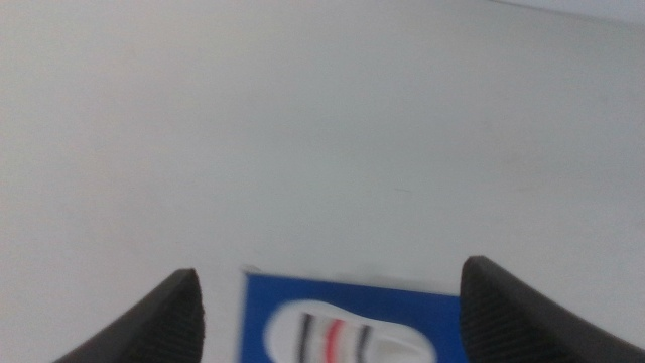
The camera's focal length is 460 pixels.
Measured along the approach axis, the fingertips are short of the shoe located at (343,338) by 21.0 centimetres.
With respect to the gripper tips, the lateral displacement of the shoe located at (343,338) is 1.4 centimetres right.
